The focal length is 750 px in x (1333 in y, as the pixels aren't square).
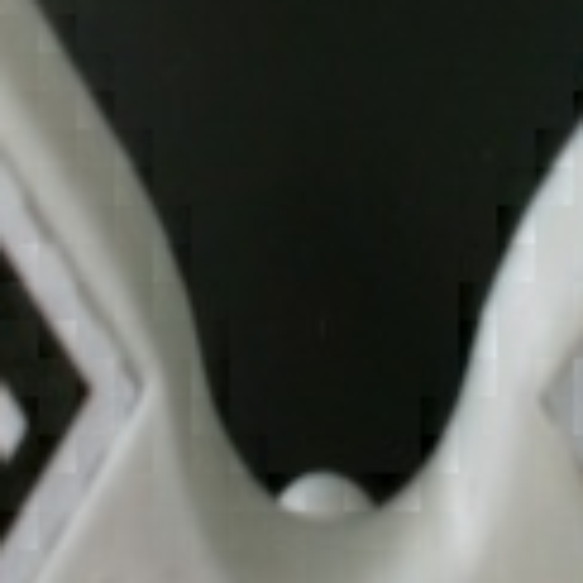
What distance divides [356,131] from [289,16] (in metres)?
0.015

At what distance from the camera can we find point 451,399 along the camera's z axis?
0.361 feet

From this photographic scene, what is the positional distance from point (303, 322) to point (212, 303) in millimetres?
14

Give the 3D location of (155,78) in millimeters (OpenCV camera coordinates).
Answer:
(-21, -19, 119)

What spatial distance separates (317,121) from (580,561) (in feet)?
0.217

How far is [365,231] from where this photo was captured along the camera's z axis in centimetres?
11.4

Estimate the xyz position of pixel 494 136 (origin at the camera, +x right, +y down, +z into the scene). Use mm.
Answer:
(31, -13, 115)

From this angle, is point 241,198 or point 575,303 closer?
point 575,303

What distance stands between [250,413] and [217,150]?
0.024 meters

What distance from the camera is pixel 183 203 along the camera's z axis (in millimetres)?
116

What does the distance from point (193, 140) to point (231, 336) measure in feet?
0.061

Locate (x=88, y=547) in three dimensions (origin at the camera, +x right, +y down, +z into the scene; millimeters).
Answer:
(-16, 11, 59)

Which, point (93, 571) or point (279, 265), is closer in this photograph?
point (93, 571)

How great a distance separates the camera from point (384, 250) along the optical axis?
114mm

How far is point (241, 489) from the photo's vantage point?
0.067m

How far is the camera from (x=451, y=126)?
11.6cm

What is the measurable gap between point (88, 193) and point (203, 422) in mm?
15

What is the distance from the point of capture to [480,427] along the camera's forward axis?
61mm

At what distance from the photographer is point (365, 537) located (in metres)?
0.066

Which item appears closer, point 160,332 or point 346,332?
point 160,332

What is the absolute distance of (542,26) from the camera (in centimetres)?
11.7
